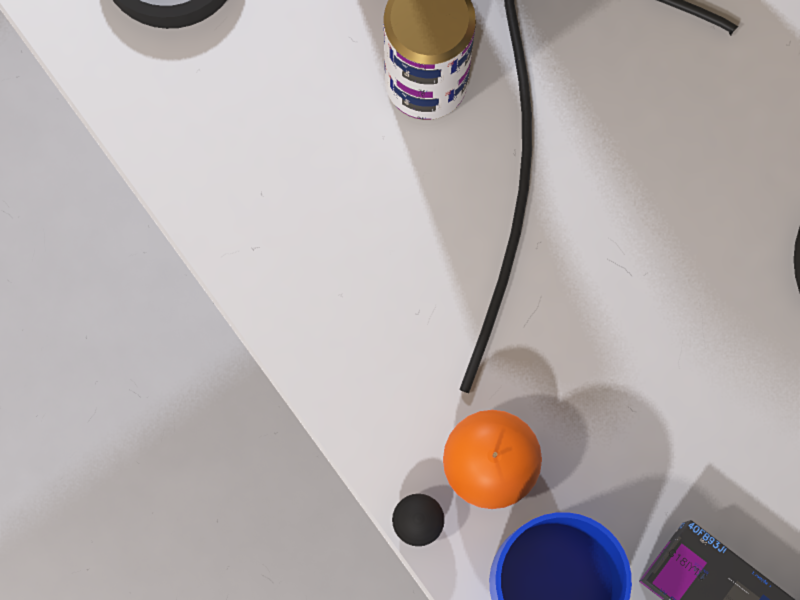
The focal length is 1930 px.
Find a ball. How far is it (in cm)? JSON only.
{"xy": [418, 520], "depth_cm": 116.1}
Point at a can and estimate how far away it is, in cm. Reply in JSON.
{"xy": [428, 55], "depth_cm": 110.2}
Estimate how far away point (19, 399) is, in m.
1.811
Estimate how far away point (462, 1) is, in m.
1.107
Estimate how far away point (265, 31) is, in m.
1.243
